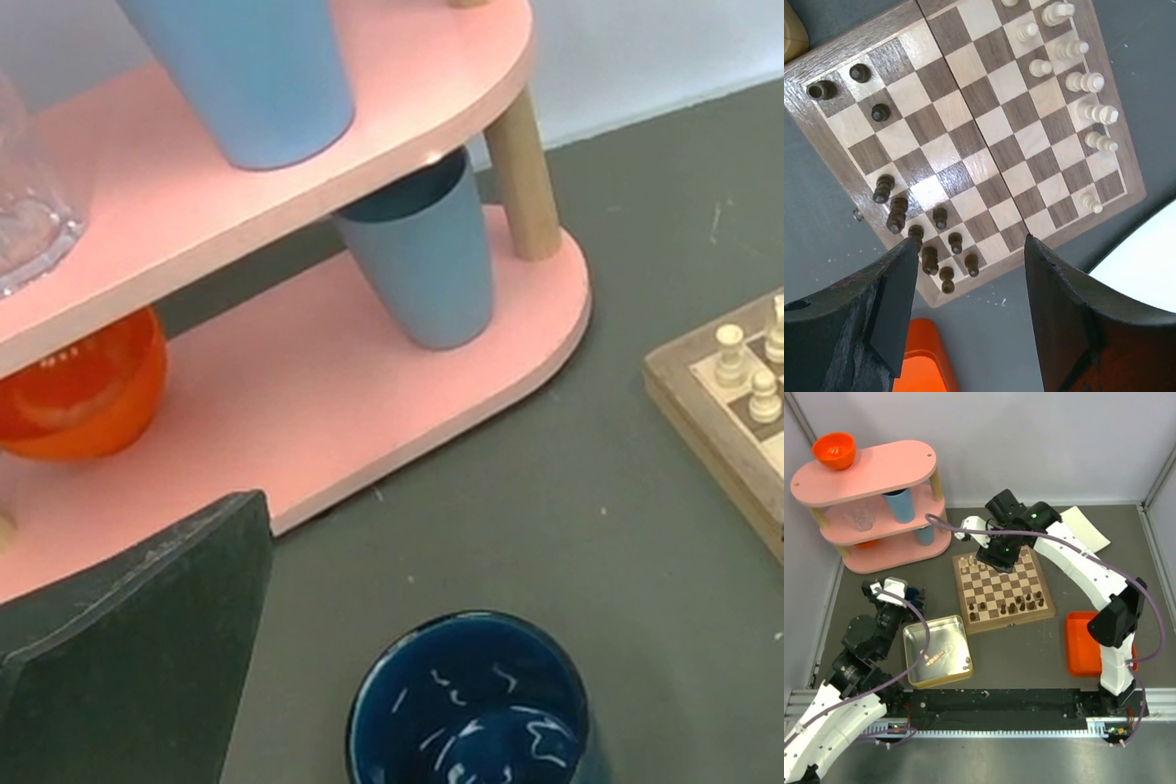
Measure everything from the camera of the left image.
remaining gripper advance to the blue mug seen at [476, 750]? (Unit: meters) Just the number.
0.047

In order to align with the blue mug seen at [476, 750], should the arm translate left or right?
left

